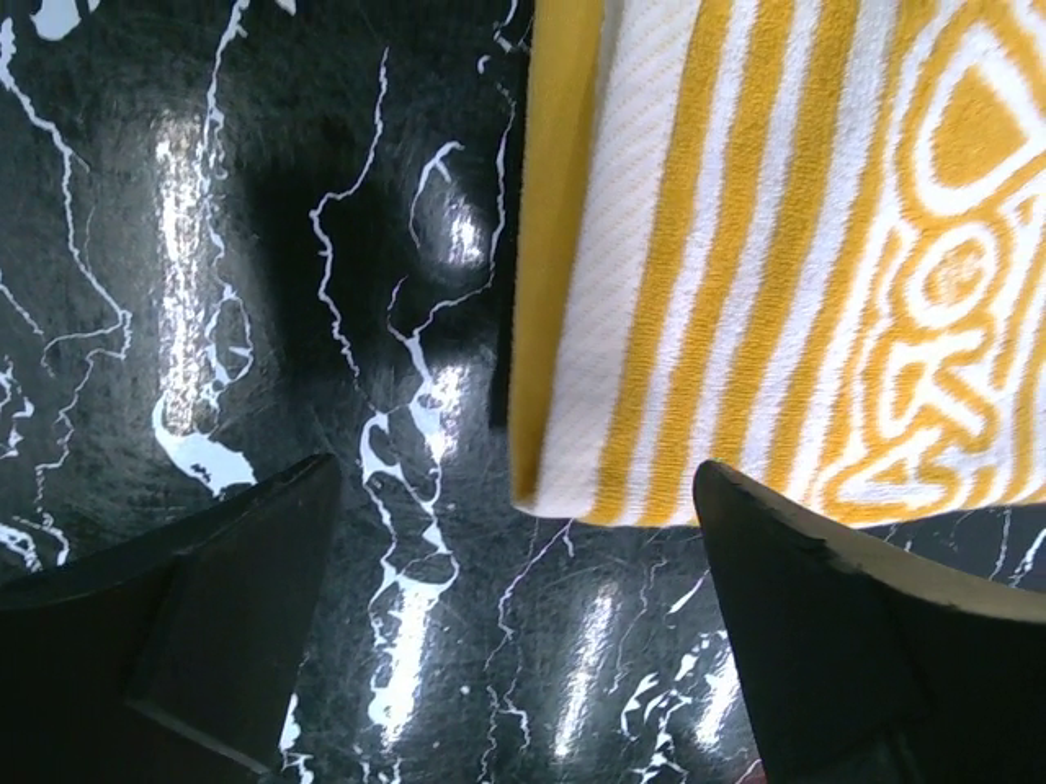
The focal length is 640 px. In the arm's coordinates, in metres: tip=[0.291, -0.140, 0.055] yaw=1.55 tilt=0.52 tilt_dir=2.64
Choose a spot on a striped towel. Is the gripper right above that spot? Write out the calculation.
Striped towel: at (782, 278)
Where the gripper would land: (478, 401)
Gap right in the picture ~ 0.072 m
Gap up in the picture ~ 0.042 m
Picture right, in the arm's axes = (cos(yaw), sin(yaw)) = (cos(1.55), sin(1.55)) = (0.021, 1.000)
Picture up, in the arm's axes = (-sin(yaw), cos(yaw)) = (-1.000, 0.021)
Move = gap right * picture right + gap up * picture up = 0.072 * (0.021, 1.000) + 0.042 * (-1.000, 0.021) = (-0.040, 0.073) m
New position = tip + move = (0.291, -0.140) + (-0.040, 0.073) = (0.251, -0.067) m
Length of the move = sqrt((-0.040)**2 + 0.073**2) = 0.083 m
Lined up (within 0.02 m)? 0.083 >= 0.02, so no
